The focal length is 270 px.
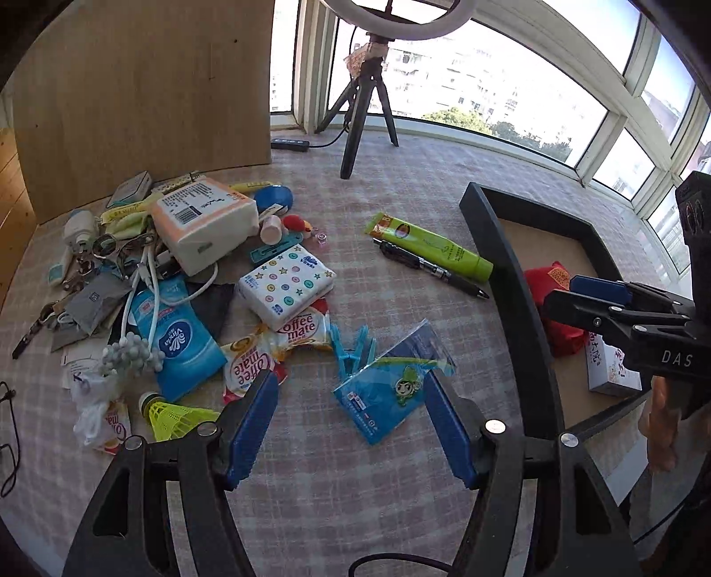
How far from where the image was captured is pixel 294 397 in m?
0.209

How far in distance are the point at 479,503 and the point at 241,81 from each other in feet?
1.468

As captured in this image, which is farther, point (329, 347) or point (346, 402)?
point (329, 347)

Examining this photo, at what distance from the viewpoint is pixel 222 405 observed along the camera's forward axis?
0.194 m

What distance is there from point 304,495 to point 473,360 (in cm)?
19.7

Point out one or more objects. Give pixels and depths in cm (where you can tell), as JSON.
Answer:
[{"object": "container", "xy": [525, 284], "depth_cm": 24.4}, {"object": "blue card packet", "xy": [391, 386], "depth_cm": 21.0}, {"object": "wooden board", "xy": [147, 92]}, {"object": "ring-light tripod", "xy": [365, 102]}]

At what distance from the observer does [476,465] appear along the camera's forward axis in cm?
6.1

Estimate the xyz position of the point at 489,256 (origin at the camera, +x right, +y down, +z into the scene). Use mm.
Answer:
(170, -55, 303)

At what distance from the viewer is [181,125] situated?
278 millimetres

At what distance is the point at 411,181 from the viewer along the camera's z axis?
38.8cm

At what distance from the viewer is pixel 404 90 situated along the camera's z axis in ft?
1.420

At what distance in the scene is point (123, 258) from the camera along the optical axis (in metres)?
0.224

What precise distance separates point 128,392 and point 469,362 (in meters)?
0.331

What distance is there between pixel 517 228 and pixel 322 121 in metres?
0.396

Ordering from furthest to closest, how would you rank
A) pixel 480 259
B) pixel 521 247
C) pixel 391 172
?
pixel 391 172 → pixel 521 247 → pixel 480 259

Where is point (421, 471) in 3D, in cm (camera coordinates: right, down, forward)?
(5.8, 14.0, 18.8)

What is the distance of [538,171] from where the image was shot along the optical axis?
550 mm
